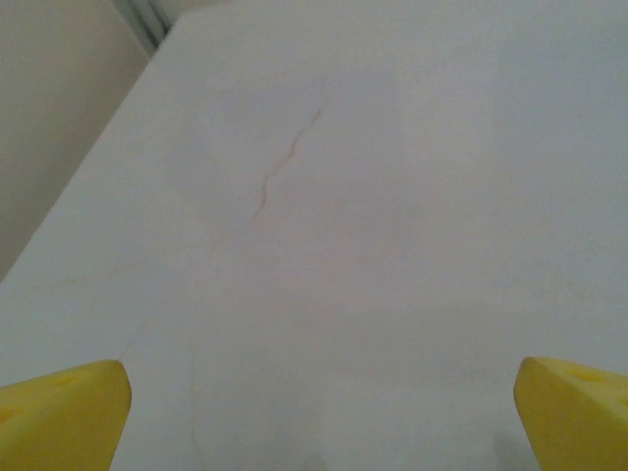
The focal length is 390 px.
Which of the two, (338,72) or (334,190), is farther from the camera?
(338,72)

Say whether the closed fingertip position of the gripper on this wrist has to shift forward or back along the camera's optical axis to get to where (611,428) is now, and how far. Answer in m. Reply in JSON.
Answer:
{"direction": "back", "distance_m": 0.029}

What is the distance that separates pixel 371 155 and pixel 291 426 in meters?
0.147

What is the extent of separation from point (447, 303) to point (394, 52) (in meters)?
0.200

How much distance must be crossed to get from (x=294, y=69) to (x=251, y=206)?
14.2 centimetres

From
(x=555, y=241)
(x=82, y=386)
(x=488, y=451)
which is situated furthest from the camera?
(x=555, y=241)

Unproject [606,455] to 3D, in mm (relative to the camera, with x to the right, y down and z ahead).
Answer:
(50, 38, 66)

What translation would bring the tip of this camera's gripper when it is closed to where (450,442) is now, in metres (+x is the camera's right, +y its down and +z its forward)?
(0.045, 0.036, 0.037)

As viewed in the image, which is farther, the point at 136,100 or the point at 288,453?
the point at 136,100

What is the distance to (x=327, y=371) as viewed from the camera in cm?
15.8

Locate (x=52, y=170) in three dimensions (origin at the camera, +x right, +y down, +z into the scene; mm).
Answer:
(-242, -60, 353)

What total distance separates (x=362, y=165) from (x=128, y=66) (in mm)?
372

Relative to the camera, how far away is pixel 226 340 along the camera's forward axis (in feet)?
0.597

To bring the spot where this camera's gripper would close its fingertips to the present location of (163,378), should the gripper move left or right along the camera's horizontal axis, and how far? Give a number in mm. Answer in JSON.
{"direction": "left", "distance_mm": 73}

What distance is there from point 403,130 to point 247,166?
0.101 m

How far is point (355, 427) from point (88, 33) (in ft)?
1.512

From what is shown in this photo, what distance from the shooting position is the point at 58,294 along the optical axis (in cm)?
23.8

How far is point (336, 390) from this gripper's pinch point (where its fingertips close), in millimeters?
65

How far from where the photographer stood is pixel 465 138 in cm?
20.9

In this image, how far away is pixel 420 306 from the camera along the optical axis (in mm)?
162

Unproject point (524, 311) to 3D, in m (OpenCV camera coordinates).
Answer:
(0.081, 0.029, 0.147)

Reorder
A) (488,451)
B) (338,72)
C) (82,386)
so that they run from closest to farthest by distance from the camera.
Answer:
(82,386) → (488,451) → (338,72)

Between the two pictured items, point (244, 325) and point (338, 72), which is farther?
point (338, 72)

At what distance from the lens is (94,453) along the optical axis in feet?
0.267

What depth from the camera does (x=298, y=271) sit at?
192 mm

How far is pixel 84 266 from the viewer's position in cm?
24.7

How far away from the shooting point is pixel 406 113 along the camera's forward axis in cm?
23.5
